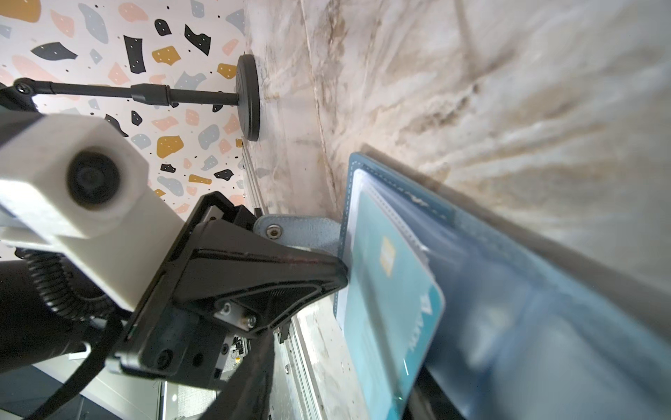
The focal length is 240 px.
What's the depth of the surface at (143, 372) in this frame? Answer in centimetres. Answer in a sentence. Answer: The surface at (143, 372) sits 10.4 cm from the camera.
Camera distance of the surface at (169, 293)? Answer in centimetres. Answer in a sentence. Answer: Along the camera's viewing axis, the surface at (169, 293) is 11.1 cm out.
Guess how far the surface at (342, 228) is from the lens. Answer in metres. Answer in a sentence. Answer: From the viewpoint of this photo, the surface at (342, 228) is 0.120 m away.
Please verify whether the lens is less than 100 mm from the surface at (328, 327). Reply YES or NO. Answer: NO.
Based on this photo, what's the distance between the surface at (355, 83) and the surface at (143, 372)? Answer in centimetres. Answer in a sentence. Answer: Measured in 3D, the distance from the surface at (355, 83) to the surface at (143, 372) is 15.5 cm.
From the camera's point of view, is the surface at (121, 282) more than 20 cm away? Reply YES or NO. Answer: NO.
